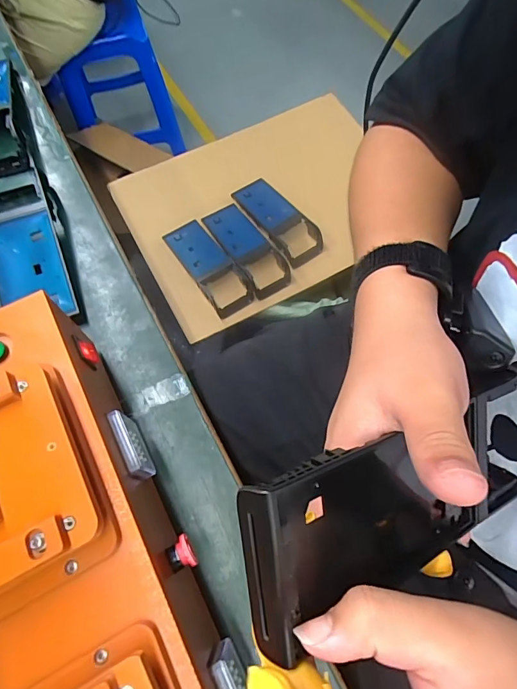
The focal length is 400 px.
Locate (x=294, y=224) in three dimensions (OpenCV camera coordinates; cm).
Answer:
(7.0, -23.8, 80.0)

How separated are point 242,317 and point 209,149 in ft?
1.415

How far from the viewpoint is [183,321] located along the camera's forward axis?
722 mm

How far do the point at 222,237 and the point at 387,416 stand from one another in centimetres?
66.8

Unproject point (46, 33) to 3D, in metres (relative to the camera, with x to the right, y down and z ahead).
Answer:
(-0.582, -0.854, 1.109)

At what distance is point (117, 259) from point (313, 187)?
0.700 metres

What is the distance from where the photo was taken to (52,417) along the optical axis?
255mm

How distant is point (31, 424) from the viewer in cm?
25.3

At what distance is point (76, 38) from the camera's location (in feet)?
3.758

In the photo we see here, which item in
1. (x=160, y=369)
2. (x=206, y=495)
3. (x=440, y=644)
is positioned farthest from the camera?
(x=160, y=369)

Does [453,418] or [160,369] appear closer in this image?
[453,418]

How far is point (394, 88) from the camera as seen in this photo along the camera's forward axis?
315 millimetres

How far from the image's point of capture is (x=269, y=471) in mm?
436

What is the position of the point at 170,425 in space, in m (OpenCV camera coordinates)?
(-0.086, 0.080, 0.397)

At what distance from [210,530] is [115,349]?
0.208 meters

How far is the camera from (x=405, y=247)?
0.248 meters

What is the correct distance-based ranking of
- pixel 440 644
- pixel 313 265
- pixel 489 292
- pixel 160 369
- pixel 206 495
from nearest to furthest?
pixel 440 644 → pixel 489 292 → pixel 206 495 → pixel 160 369 → pixel 313 265

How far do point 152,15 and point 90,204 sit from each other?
1406 millimetres

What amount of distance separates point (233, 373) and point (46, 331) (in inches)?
8.19

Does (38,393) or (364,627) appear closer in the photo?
(364,627)

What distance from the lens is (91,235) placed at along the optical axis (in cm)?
49.7

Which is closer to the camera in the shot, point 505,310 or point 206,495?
point 505,310

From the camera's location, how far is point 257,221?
0.814 meters
